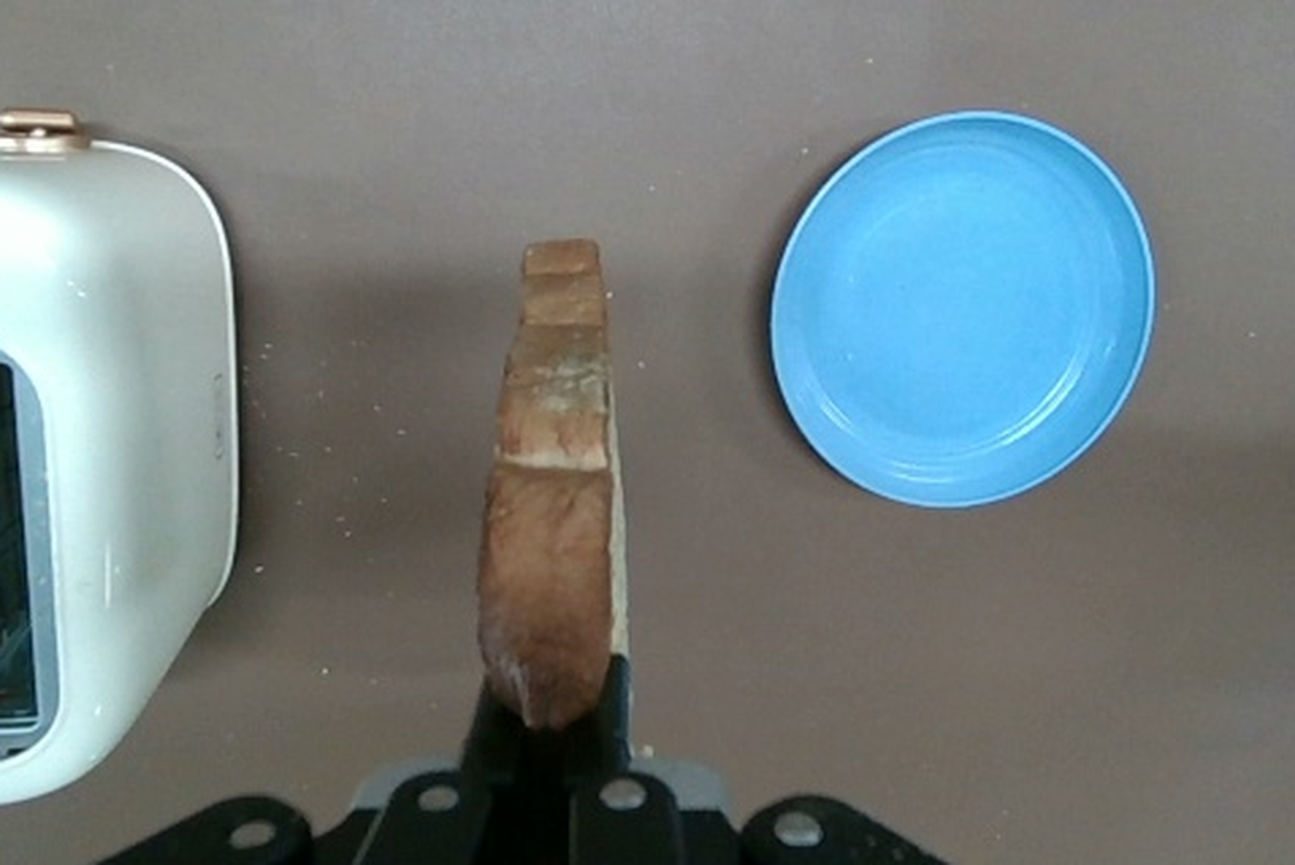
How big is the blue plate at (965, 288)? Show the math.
Actual span ~ 19.8 cm
Edges: (963, 115), (963, 505)
Apparent span = 505 - 115 = 390 px
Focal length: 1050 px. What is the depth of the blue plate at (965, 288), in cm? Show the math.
Distance from the camera = focal length * actual span / apparent span = 1050 * 19.8 / 390 = 53.3 cm
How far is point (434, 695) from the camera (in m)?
0.547
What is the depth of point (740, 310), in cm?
52.7
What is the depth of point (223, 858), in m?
0.104
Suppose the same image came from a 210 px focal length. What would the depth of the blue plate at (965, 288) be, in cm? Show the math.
Distance from the camera = focal length * actual span / apparent span = 210 * 19.8 / 390 = 10.7 cm
